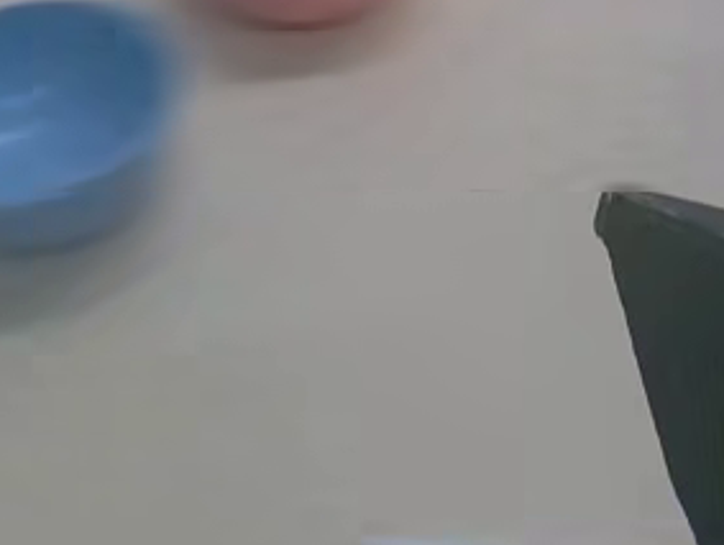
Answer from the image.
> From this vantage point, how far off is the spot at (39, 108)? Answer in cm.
Around 41.5cm.
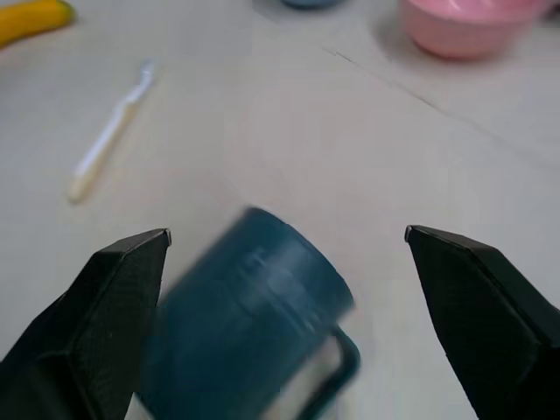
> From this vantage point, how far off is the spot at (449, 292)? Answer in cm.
Around 8.0cm.
